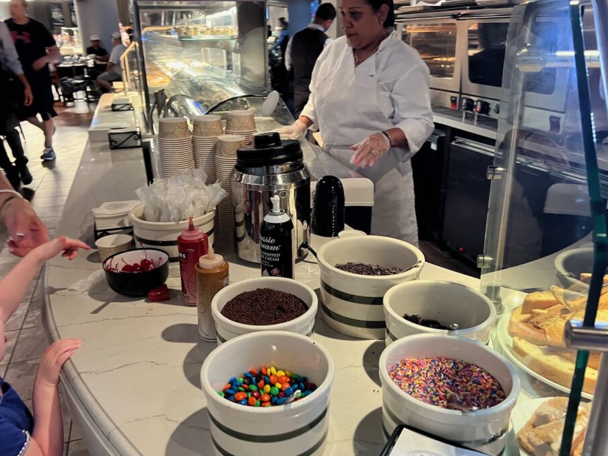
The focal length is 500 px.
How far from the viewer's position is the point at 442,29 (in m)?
3.54

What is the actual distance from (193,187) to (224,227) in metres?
0.20

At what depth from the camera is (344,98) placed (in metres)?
2.27

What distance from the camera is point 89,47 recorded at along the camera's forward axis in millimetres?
13770

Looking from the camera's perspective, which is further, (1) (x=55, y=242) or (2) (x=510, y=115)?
(1) (x=55, y=242)

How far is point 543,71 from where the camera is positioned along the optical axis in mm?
920

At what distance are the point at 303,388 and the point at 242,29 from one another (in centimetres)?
264

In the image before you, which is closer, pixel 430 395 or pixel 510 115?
pixel 430 395

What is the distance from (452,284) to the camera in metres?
1.02

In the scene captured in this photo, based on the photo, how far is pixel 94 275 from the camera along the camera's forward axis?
1.38 m

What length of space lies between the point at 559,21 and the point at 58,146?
24.5ft

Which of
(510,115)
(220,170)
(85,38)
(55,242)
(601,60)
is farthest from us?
(85,38)

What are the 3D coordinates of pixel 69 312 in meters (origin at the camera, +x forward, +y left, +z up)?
(1.20, 0.56, -0.20)

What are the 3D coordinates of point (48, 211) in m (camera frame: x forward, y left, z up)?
(4.52, 2.32, 0.15)

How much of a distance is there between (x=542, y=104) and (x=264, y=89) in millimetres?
2251

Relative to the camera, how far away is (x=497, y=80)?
3.05 meters

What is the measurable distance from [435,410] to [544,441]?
0.17 m

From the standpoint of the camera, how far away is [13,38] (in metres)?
5.57

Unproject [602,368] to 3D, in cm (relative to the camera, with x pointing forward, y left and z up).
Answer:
(54, -32, -15)

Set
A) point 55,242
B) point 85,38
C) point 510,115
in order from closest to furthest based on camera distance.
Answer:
point 510,115 < point 55,242 < point 85,38

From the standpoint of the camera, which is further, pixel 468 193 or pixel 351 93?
pixel 468 193

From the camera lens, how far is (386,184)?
2.30m

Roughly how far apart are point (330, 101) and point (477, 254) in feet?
5.01
